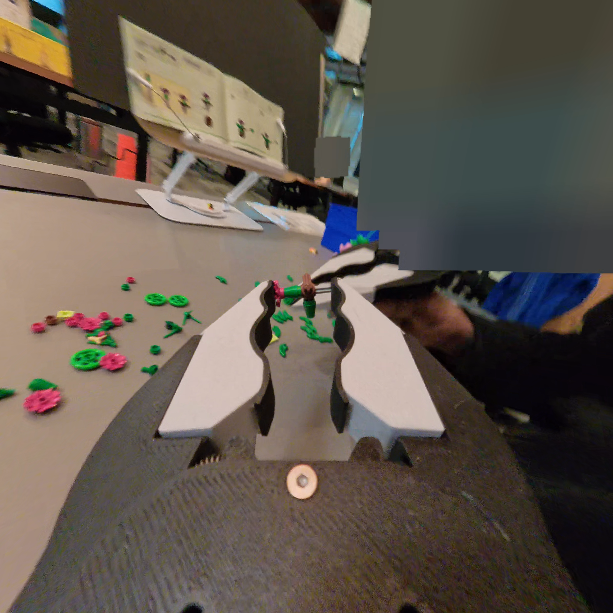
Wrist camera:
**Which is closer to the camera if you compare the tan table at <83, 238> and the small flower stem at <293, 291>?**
small flower stem

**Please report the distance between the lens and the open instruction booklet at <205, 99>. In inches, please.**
15.5

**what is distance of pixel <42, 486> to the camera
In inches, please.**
4.8

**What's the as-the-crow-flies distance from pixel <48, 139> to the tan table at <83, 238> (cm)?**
193.6

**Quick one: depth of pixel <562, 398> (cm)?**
22.6

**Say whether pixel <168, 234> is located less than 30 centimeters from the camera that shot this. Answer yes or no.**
no

